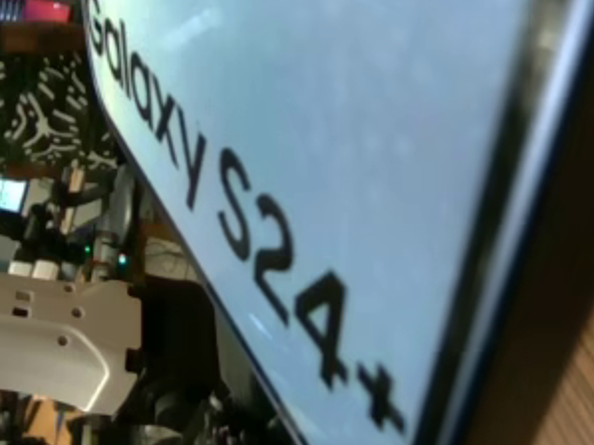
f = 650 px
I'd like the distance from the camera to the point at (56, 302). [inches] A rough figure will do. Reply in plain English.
In this image, the depth of the point at (56, 302) is roughly 14 inches.
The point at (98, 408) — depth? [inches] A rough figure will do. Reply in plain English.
From the viewpoint of this photo, the point at (98, 408) is 14 inches away.
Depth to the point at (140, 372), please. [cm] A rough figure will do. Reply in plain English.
The camera is separated from the point at (140, 372) by 36 centimetres.
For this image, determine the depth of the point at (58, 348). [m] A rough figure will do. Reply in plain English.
Relative to the camera, the point at (58, 348) sits at a depth of 0.34 metres.
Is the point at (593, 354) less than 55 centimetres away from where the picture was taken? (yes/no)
Yes.
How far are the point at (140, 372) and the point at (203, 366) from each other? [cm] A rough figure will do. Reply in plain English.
In the real scene, the point at (140, 372) and the point at (203, 366) are separated by 4 centimetres, point to point.
